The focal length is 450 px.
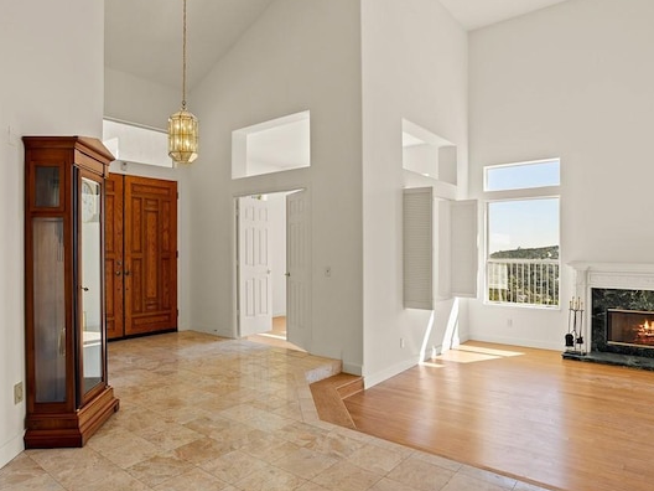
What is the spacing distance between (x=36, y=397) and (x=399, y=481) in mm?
2361

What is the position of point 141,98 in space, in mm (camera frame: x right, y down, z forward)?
(-2628, -2088, 6662)

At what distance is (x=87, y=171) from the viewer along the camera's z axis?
3.25m

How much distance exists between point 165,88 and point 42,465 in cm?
562

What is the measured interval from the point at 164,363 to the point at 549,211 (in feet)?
18.5

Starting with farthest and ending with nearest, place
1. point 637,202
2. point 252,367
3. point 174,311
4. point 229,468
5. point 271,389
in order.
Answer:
point 174,311, point 637,202, point 252,367, point 271,389, point 229,468

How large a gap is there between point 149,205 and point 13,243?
3.93m

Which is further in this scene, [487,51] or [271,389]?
[487,51]

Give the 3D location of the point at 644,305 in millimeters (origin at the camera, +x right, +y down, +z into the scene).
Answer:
(4216, 796, 5739)

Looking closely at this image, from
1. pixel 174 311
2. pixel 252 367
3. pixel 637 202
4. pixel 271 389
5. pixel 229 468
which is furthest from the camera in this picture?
pixel 174 311

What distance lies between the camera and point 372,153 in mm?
4989

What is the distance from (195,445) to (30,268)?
155 centimetres

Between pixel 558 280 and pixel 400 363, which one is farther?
pixel 558 280

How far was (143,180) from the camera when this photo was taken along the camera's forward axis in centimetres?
665

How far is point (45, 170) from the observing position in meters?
3.02

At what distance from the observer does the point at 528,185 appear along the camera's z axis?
673 cm

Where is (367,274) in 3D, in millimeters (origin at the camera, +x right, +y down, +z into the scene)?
(444, 319, 4878)

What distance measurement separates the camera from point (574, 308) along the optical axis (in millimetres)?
6144

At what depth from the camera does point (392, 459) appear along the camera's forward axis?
2730 mm

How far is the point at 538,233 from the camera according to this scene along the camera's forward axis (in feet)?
21.8

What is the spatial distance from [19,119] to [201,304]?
4.30 meters

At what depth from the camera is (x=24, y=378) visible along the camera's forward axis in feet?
9.66

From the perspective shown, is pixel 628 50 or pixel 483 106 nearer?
pixel 628 50
